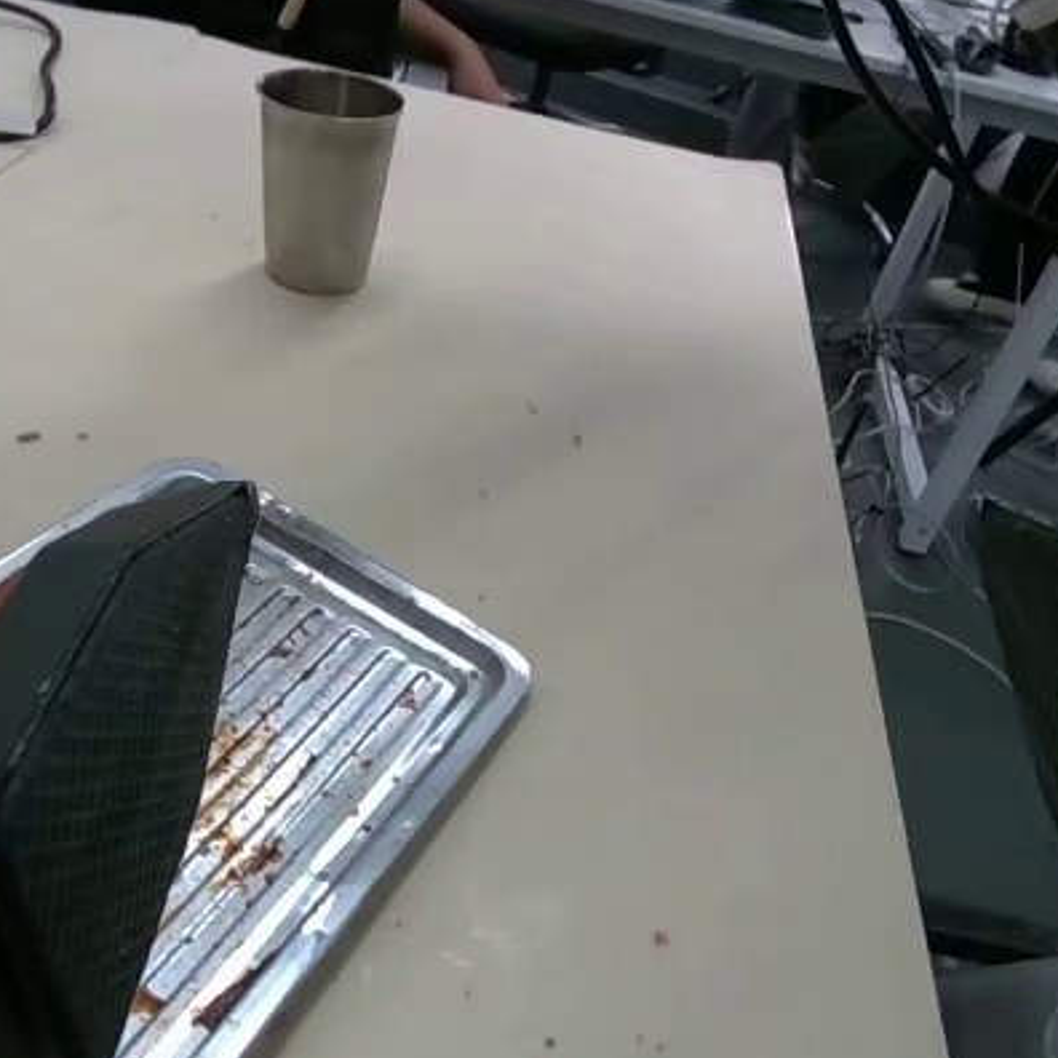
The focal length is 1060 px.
| depth order the ribbed metal tray vs the cup at (x=332, y=121) - farther | The cup |
| the cup at (x=332, y=121) length | 0.101 meters |
| the cup at (x=332, y=121) span across | 0.049 meters |
